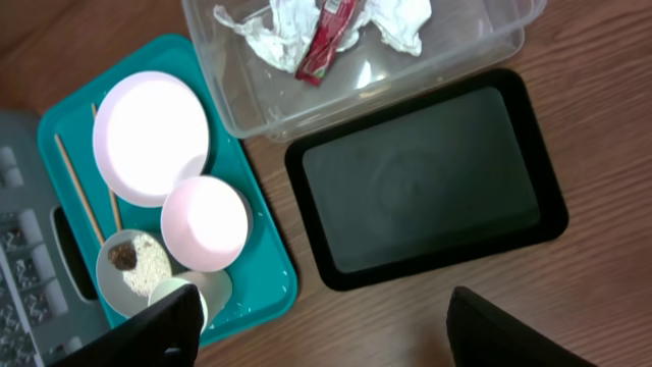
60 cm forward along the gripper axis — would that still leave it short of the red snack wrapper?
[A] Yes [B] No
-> B
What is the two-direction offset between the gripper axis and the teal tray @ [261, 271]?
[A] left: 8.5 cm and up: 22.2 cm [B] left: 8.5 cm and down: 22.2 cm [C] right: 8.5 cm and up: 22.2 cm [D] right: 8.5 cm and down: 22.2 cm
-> B
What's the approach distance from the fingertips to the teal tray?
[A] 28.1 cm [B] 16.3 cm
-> A
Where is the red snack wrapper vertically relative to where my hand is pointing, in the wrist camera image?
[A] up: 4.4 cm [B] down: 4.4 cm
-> A
